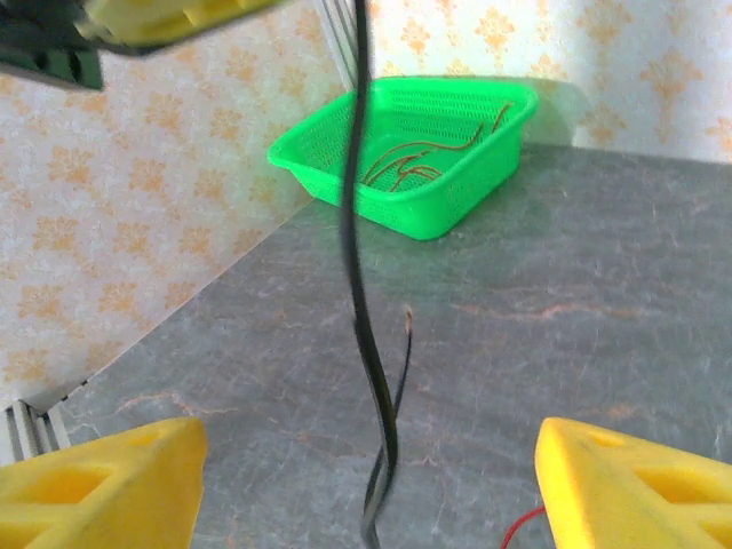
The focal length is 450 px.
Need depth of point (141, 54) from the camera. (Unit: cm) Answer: 8.6
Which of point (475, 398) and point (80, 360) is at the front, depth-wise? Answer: point (475, 398)
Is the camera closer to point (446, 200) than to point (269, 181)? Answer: Yep.
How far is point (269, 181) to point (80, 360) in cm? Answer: 40.1
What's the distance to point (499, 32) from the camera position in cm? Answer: 58.7
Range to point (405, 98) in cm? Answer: 75.2
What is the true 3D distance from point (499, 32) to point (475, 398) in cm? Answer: 47.7
